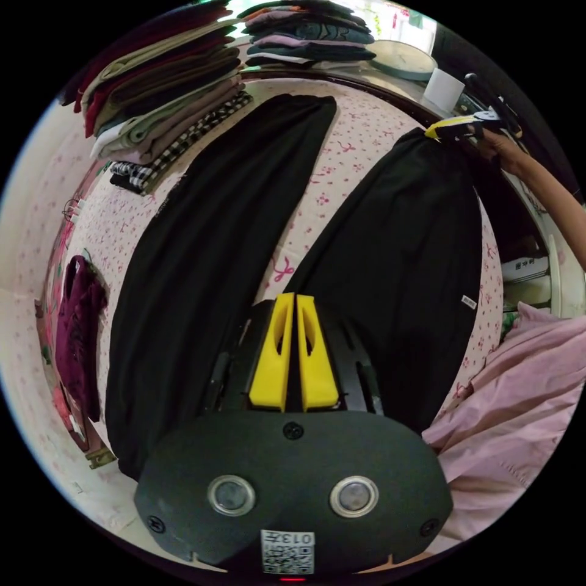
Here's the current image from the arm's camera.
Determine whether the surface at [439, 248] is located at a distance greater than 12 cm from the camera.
yes

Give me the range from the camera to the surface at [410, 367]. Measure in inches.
It's roughly 7.6 in from the lens.

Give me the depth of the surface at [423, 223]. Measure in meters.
0.213 m, roughly.

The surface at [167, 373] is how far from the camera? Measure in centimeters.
Somewhere near 20.8 cm.

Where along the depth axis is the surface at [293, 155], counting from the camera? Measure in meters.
Looks like 0.241 m.

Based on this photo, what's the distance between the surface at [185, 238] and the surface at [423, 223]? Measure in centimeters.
About 37.9 cm, straight-line.

